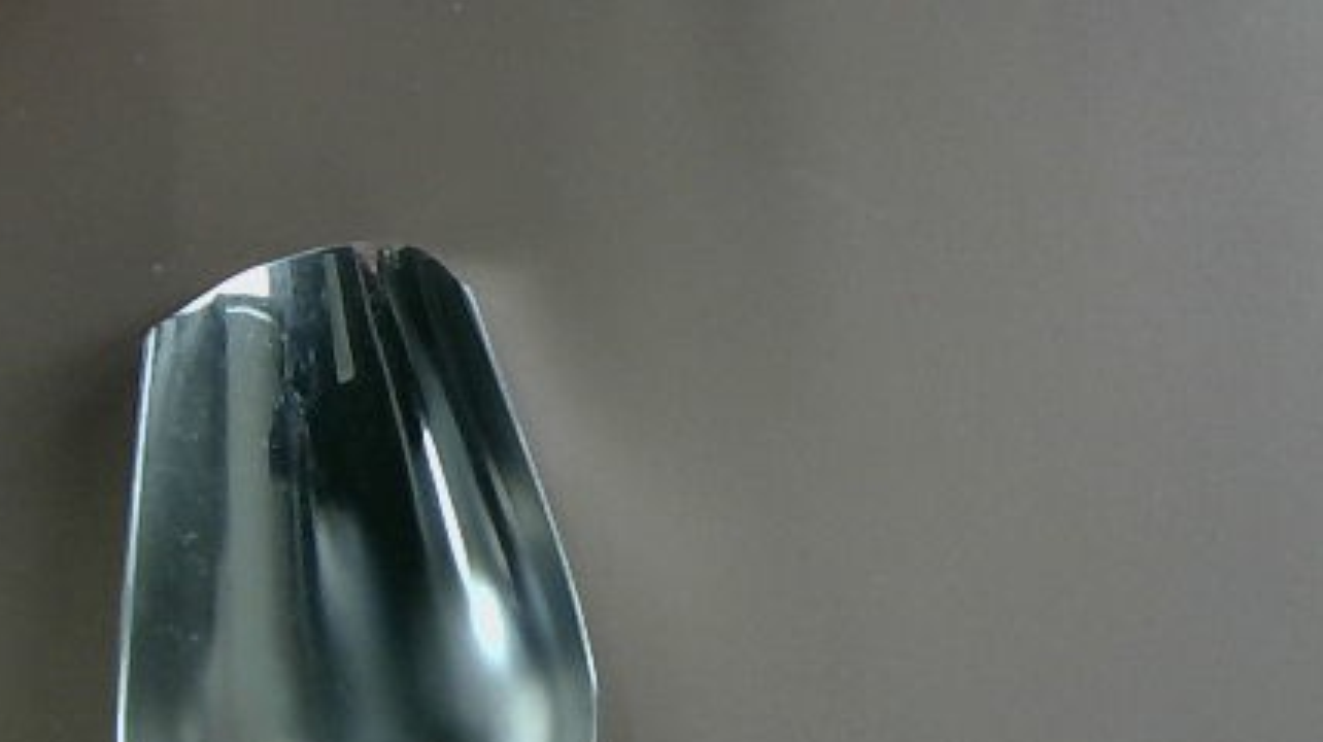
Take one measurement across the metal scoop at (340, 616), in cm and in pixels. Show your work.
Real size ≈ 9.3 cm
Edges: (122, 616), (582, 616)
Apparent size = 582 - 122 = 460 px
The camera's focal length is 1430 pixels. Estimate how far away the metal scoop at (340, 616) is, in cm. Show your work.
Depth = focal length * real size / apparent size = 1430 * 9.3 / 460 = 28.9 cm
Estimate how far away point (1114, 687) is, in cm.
32.6
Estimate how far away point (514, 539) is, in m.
0.298
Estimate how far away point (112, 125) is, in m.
0.315
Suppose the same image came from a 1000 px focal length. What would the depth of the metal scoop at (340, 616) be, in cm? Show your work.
Depth = focal length * real size / apparent size = 1000 * 9.3 / 460 = 20.2 cm
